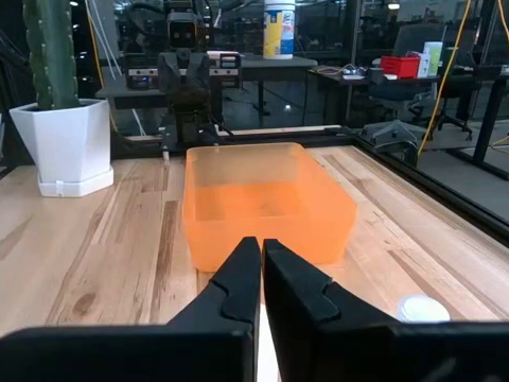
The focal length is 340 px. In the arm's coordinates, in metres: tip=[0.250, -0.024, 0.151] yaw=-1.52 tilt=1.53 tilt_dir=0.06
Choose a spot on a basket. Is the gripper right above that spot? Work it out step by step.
Basket: pixel (264, 202)
Going straight down, the gripper lands: below the picture
Error right in the picture ≈ 0.033 m
Error up in the picture ≈ 0.388 m
Picture right, in the arm's axes = (cos(yaw), sin(yaw)) = (cos(-1.52), sin(-1.52)) = (0.051, -0.999)
Picture up, in the arm's axes = (-sin(yaw), cos(yaw)) = (0.999, 0.051)
Move = error right * picture right + error up * picture up = 0.033 * (0.051, -0.999) + 0.388 * (0.999, 0.051) = (0.389, -0.013) m
Target = tip + move = (0.250, -0.024) + (0.389, -0.013) = (0.639, -0.037) m
Distance to move = sqrt(0.389^2 + (-0.013)^2) = 0.389 m
Lined up (within 0.02 m)? 0.389 >= 0.02, so no
